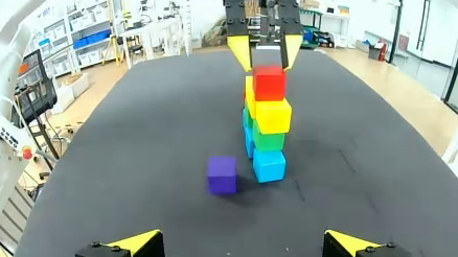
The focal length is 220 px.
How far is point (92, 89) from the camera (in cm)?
244.0
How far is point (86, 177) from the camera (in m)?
0.254
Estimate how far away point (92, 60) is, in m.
3.286
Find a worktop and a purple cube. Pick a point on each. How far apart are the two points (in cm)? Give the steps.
Worktop: pixel (370, 174), depth ≈ 26.7 cm
Purple cube: pixel (223, 174), depth ≈ 22.6 cm
Offset in the image plane ≈ 19.0 cm
Depth offset = 26.7 - 22.6 = 4.1 cm
Straight-line distance = sqrt(offset in the image plane^2 + depth offset^2) = sqrt(19.0^2 + 4.1^2) = 19.4 cm
